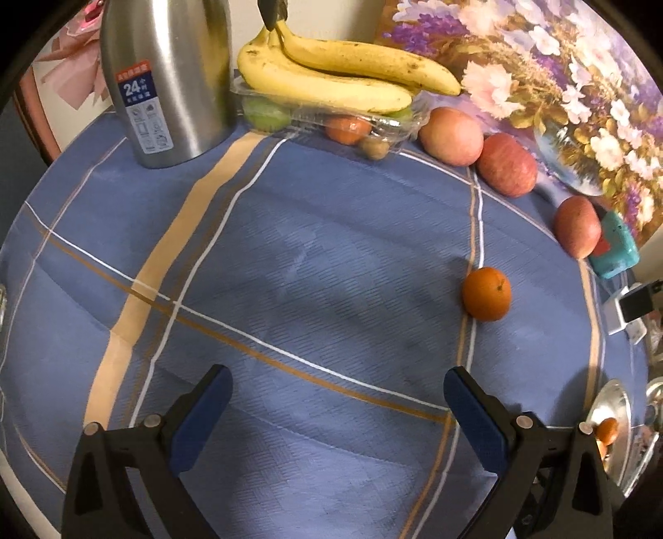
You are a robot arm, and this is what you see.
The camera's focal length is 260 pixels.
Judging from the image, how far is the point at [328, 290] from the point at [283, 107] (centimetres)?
17.1 centimetres.

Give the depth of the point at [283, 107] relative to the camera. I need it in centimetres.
18.0 centimetres.

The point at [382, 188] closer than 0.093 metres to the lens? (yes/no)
No.

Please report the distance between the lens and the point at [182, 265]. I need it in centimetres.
15.1 centimetres.

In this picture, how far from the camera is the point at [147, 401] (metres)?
0.115 metres.

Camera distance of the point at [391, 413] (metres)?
0.137 metres.

